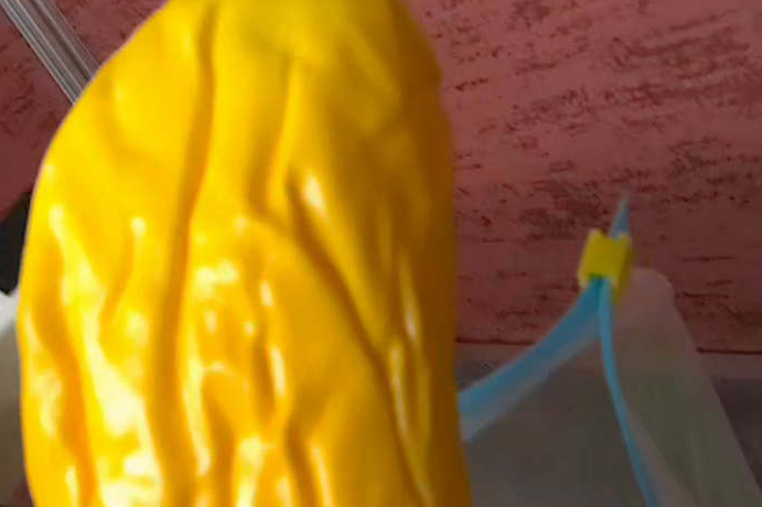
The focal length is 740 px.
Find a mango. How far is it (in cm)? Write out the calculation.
Location: (243, 391)
Endpoints: (22, 431), (457, 400)
Apparent span = √((457 - 22)² + (431 - 400)²) = 436 px
Physical span ≈ 4.4 cm
Distance from the camera = focal length · physical span / apparent span = 740 · 4.4 / 436 = 7.5 cm
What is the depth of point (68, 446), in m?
0.073
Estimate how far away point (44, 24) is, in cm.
74.5
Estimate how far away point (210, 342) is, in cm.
7.1
